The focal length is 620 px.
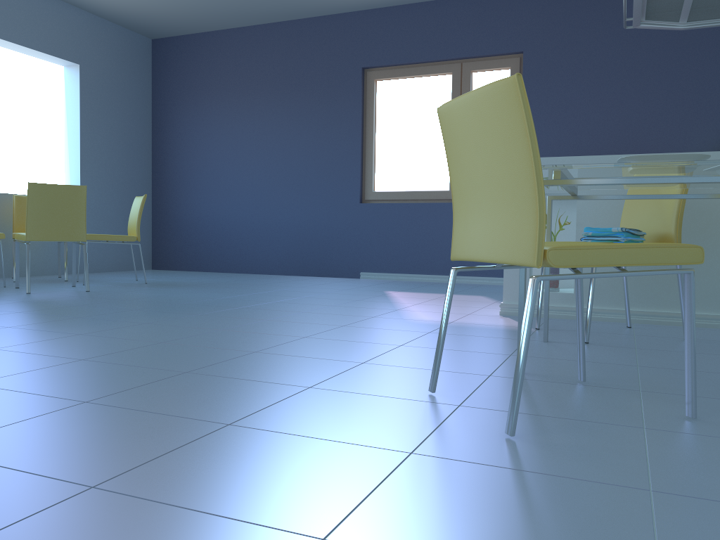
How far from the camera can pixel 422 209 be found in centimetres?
564

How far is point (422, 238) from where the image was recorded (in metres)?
5.66

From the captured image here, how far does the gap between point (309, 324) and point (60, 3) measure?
4.67 meters

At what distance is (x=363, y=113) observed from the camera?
232 inches

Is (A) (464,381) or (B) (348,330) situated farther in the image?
(B) (348,330)

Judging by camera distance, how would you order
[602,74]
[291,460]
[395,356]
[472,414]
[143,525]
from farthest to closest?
[602,74] → [395,356] → [472,414] → [291,460] → [143,525]

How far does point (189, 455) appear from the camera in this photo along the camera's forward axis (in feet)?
3.56

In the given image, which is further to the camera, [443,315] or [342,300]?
[342,300]

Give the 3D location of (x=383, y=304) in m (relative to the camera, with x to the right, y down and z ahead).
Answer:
(0.14, 0.20, 3.65)

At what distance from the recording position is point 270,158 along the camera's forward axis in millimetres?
6240

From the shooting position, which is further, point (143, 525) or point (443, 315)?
point (443, 315)

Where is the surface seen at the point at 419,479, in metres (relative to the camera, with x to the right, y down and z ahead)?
(0.09, 0.33, 0.99)

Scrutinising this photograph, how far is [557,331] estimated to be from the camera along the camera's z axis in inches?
105

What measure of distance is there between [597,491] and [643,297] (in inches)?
87.8

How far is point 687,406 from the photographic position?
1.36 m

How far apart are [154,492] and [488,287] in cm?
433

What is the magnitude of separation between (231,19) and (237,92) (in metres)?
0.69

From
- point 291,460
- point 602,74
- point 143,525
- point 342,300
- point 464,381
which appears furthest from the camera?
point 602,74

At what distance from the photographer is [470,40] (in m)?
5.41

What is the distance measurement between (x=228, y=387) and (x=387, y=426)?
1.61 ft

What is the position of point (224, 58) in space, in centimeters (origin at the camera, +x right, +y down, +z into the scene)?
(-139, -218, 640)

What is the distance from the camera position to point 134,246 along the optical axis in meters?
6.63

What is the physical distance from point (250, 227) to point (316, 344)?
430cm
